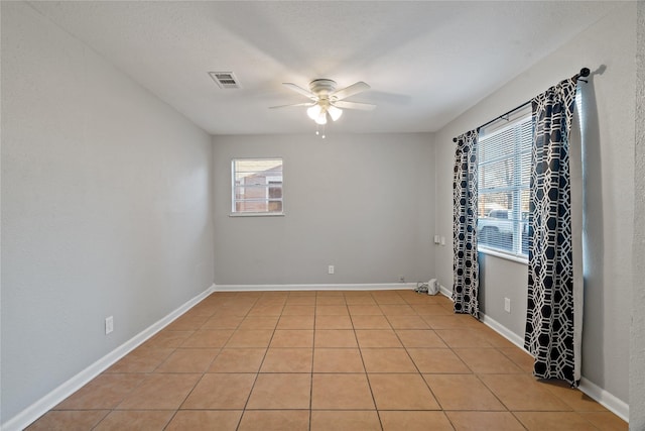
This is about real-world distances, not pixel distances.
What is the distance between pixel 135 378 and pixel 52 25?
8.57 ft

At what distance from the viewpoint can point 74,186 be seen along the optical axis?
6.99 ft

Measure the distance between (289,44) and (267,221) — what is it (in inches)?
121

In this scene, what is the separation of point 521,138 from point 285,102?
8.25ft

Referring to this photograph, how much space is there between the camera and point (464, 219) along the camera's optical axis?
374cm

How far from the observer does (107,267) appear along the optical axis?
2459 millimetres

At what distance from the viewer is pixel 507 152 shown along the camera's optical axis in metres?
3.07

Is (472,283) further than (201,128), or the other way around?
(201,128)

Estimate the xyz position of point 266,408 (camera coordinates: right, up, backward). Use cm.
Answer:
(-37, -128, -195)

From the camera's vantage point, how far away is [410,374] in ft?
7.66

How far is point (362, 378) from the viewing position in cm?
229

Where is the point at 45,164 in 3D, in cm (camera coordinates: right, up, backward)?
(-182, 34, -192)

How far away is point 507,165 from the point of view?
3.07m

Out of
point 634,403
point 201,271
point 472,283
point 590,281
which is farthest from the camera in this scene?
point 201,271

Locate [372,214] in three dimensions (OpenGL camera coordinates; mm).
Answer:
(835, 17, -4879)

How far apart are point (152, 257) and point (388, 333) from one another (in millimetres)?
2656

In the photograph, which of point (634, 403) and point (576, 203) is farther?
point (576, 203)

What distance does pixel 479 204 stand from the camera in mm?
3611

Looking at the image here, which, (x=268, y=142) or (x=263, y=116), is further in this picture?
(x=268, y=142)

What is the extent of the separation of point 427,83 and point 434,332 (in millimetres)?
2607

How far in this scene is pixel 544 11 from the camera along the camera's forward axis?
6.21ft

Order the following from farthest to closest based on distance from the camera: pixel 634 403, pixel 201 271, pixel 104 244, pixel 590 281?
1. pixel 201 271
2. pixel 104 244
3. pixel 590 281
4. pixel 634 403

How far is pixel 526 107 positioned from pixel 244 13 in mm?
2554
